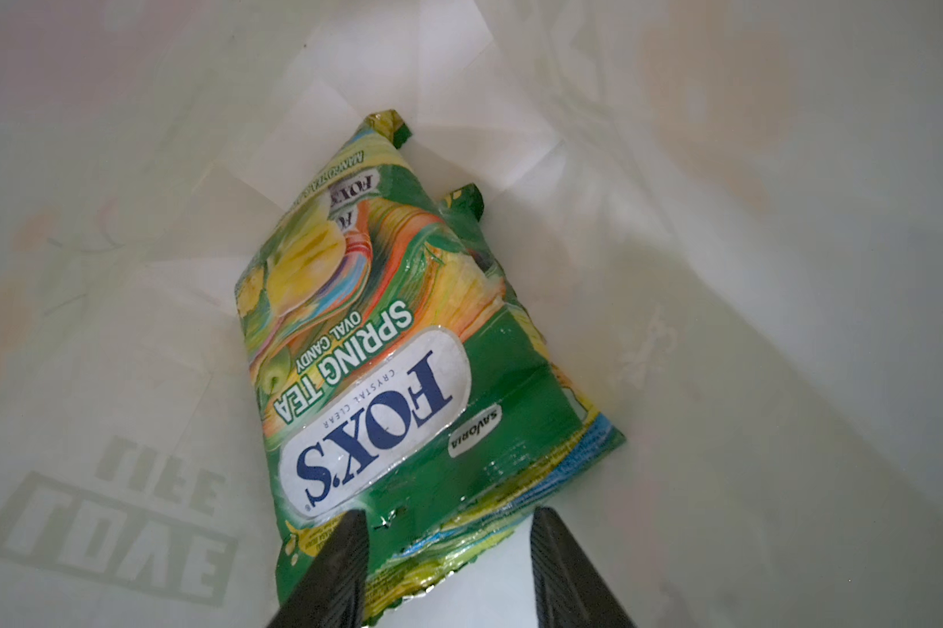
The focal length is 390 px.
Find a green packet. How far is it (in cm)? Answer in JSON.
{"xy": [426, 421], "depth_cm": 14.5}
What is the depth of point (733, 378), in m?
0.15
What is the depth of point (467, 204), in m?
0.20
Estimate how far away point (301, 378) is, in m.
0.17
